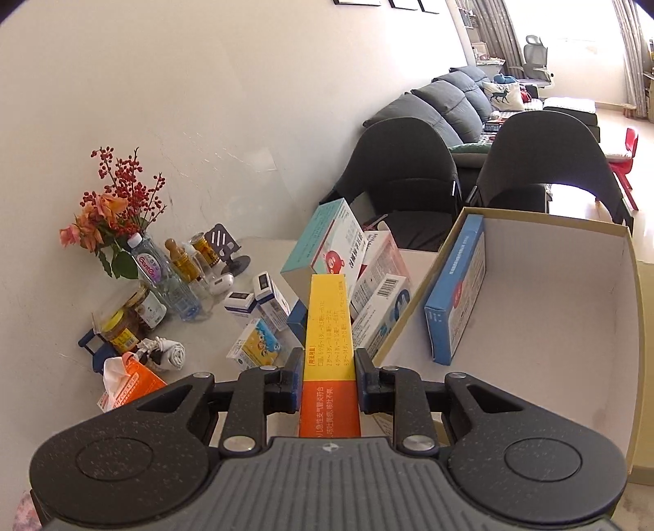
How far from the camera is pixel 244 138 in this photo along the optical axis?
0.863 meters

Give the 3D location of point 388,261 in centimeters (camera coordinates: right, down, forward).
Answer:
(8.3, -3.1, 43.2)

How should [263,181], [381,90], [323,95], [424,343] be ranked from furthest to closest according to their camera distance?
[381,90]
[323,95]
[263,181]
[424,343]

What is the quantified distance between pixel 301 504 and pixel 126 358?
0.567 m

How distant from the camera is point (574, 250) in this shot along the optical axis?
30.7cm

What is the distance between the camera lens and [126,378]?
1.478 ft

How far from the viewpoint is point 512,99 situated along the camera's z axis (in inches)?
78.21

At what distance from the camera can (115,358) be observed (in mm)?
429

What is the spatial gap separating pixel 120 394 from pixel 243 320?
0.905 feet

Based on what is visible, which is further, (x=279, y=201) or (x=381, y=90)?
(x=381, y=90)

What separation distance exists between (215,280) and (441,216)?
0.889 meters

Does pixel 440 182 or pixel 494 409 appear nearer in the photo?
pixel 494 409

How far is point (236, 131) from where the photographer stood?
0.836 m

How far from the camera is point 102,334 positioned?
0.586 m

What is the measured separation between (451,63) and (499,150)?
232.1 centimetres

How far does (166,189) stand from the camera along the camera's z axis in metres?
0.709

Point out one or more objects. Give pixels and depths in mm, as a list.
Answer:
- blue box (456, 294): 310 mm
- cardboard box (572, 262): 317 mm

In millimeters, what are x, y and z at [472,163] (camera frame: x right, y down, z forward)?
(548, -459, 1024)
